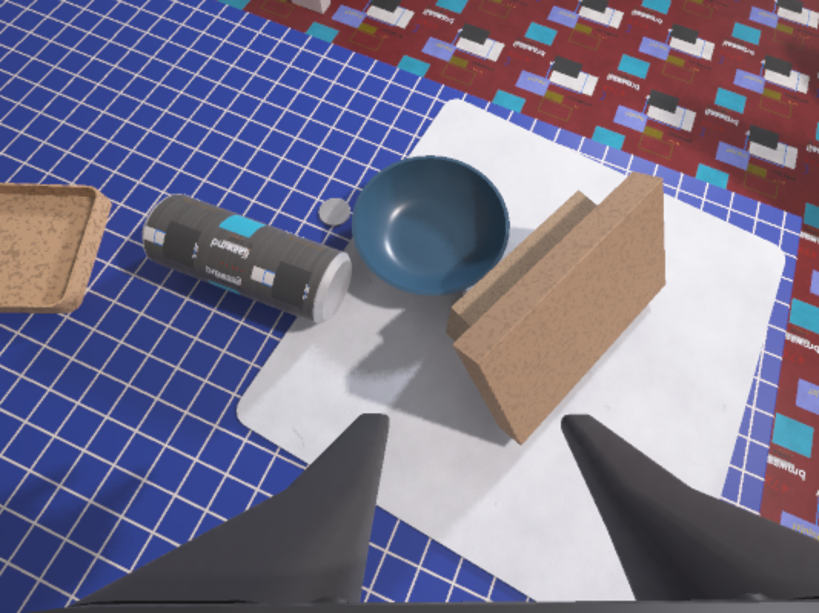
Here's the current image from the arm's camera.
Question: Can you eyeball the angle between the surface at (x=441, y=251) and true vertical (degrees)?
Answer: 90 deg.

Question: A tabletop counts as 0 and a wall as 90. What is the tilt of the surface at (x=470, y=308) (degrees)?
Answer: 0 deg.

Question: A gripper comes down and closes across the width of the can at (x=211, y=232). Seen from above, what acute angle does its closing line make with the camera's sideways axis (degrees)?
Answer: 64 deg.

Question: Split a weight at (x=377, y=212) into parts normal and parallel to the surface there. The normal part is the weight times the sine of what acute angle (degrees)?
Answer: 42 deg.

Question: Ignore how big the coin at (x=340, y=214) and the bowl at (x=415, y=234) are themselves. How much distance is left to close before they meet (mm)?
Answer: 27 mm.

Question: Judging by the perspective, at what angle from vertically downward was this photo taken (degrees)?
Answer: 18 deg.

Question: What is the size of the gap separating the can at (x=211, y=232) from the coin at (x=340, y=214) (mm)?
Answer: 36 mm.

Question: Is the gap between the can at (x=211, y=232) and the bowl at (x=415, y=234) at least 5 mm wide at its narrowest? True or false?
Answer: True.

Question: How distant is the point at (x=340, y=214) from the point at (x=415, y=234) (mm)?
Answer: 65 mm.

